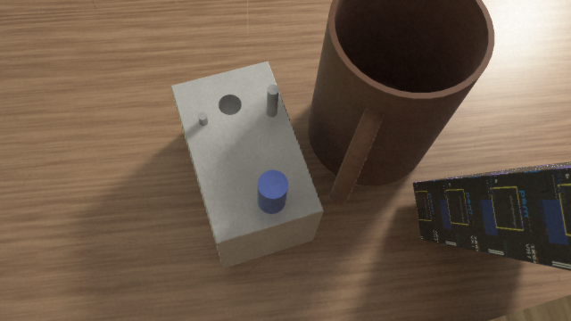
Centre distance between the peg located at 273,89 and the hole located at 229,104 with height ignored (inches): 0.9 inches
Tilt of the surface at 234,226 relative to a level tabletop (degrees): 0°
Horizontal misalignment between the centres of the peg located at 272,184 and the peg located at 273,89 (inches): 2.0 inches
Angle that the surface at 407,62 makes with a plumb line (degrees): 0°
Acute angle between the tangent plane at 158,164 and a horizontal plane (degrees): 0°
